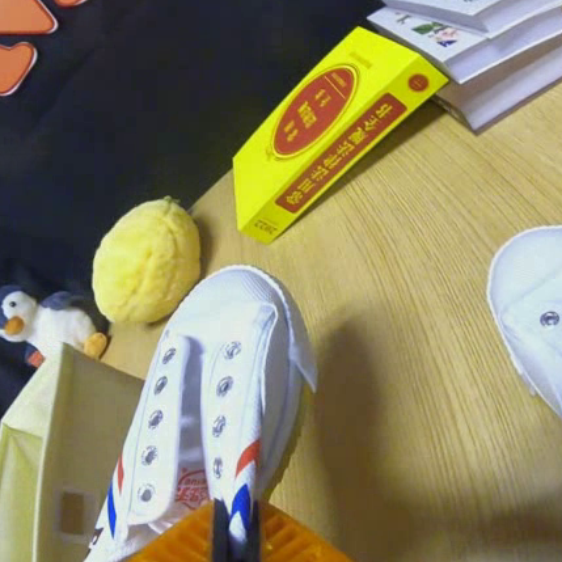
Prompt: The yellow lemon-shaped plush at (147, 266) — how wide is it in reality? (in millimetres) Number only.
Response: 129

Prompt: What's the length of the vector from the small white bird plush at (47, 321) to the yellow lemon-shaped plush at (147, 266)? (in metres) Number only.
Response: 0.297

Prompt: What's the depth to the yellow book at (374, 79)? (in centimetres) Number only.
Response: 31.1

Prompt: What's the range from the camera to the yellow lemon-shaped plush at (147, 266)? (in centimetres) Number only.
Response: 49.4

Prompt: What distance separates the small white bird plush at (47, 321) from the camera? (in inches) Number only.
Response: 27.0

